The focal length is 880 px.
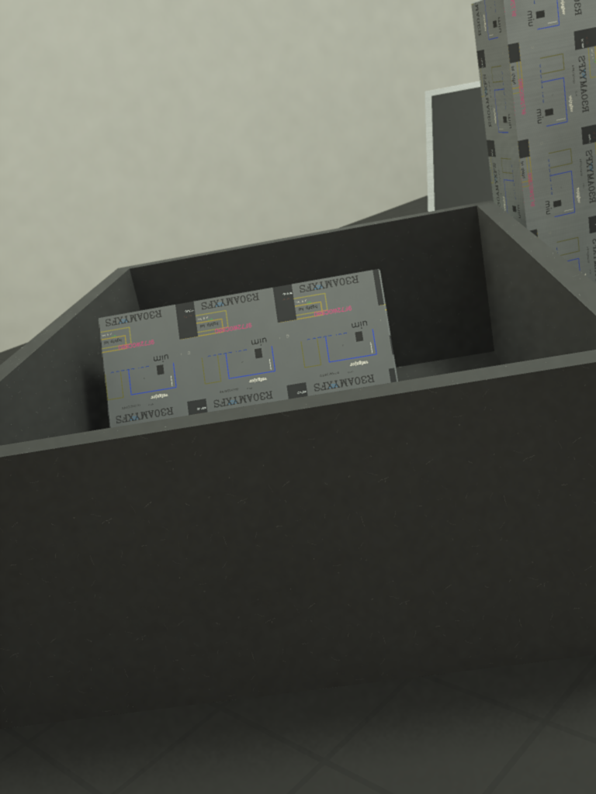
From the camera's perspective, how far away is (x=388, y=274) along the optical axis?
0.686 m

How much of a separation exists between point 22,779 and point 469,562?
0.624 feet

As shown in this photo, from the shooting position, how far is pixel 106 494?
32.9 cm

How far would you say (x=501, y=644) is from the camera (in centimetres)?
34.3

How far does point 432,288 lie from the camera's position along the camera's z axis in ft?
2.257

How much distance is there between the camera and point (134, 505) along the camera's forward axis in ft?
1.083

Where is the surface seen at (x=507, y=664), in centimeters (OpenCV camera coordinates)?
(8.2, 10.6, 34.6)

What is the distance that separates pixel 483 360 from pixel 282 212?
2993 millimetres

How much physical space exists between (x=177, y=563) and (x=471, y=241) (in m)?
0.423

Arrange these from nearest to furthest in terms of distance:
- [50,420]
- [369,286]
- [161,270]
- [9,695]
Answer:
[9,695] → [50,420] → [369,286] → [161,270]

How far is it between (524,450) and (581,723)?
0.322 feet

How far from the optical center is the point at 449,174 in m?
1.214

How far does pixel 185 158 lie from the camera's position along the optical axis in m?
3.215

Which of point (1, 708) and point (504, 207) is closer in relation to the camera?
point (1, 708)

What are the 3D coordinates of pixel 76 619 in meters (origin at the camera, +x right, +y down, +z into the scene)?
(-0.088, 0.088, 0.349)

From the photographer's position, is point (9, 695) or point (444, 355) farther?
point (444, 355)

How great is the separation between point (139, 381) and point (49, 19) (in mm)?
2638

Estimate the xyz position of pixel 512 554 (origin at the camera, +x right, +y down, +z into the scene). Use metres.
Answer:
(0.081, 0.059, 0.329)

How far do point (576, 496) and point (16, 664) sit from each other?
0.231 meters

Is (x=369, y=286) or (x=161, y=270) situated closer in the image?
(x=369, y=286)

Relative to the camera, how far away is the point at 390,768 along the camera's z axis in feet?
1.007

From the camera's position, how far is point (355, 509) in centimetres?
32.6

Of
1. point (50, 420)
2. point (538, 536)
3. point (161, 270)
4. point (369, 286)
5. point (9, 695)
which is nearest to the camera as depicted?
point (538, 536)
